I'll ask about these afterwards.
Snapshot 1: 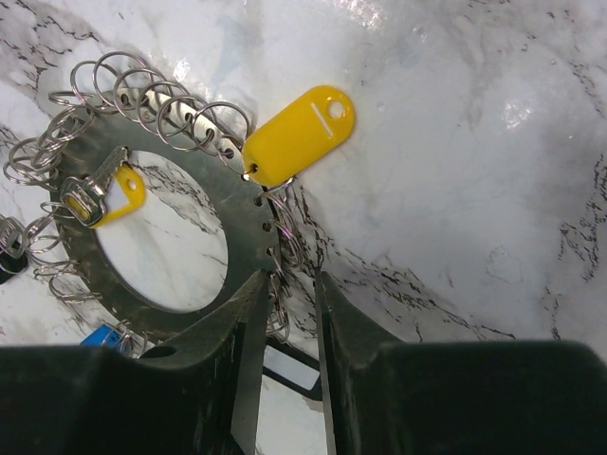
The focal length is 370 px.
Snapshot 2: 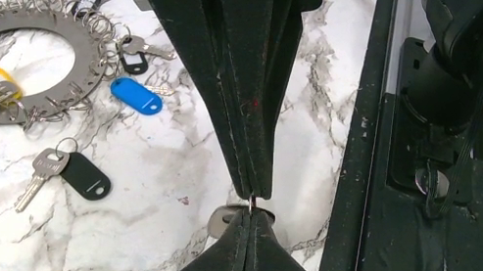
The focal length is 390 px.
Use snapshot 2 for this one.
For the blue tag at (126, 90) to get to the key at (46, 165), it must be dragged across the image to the left.
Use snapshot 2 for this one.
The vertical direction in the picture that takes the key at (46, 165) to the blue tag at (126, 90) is up.
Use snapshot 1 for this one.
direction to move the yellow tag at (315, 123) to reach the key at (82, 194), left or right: left
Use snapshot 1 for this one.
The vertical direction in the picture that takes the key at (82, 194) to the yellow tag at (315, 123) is up.
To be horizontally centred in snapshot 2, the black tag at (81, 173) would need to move right.
